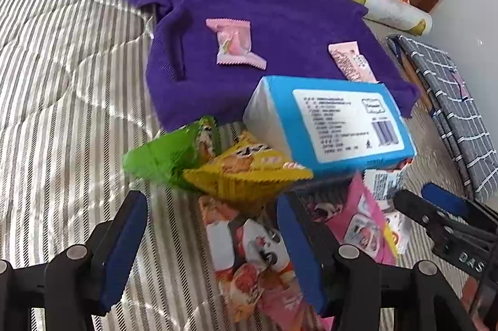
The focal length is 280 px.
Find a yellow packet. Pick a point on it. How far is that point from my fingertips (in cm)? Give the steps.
Where the fingertips would meet: at (211, 198), depth ≈ 13.1 cm
Yellow packet: at (249, 174), depth ≈ 15.8 cm
Ahead = object depth - fingertip depth = 15.8 - 13.1 = 2.7 cm
Right of the fingertips ≈ 2.1 cm
Down from the fingertips ≈ -0.7 cm
Total distance = √(ahead² + right² + down²) = √(2.7² + 2.1² + (-0.7)²) = 3.5 cm
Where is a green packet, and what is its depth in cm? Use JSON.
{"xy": [159, 161], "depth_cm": 17.3}
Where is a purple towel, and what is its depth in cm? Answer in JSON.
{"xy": [295, 21], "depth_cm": 37.7}
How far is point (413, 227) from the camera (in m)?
0.246
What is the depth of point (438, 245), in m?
0.132
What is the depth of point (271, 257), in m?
0.145
